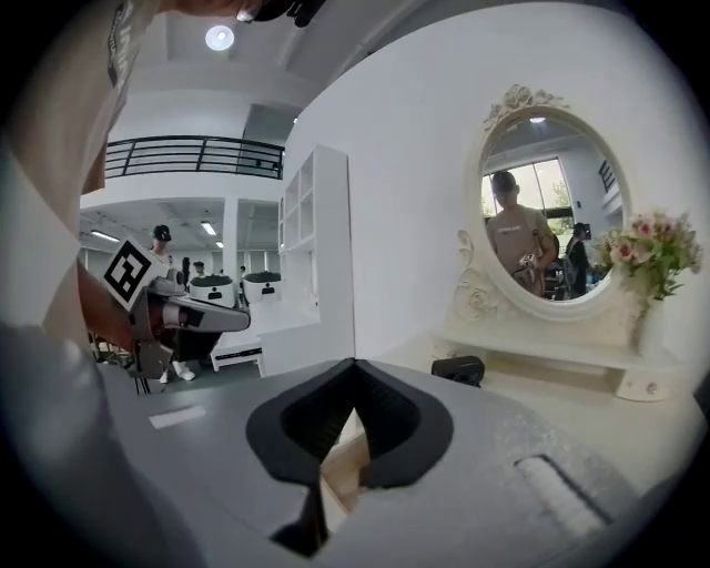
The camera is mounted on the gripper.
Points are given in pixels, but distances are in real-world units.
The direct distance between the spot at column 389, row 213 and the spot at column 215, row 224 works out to four hundred nineteen centimetres.
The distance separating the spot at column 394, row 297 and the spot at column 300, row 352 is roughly sixty centimetres.
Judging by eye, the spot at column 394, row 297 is eighty centimetres from the camera.
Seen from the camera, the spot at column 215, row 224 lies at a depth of three hundred twelve centimetres.
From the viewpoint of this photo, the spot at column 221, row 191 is two hundred nine centimetres away.
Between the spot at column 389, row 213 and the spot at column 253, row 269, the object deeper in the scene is the spot at column 253, row 269.
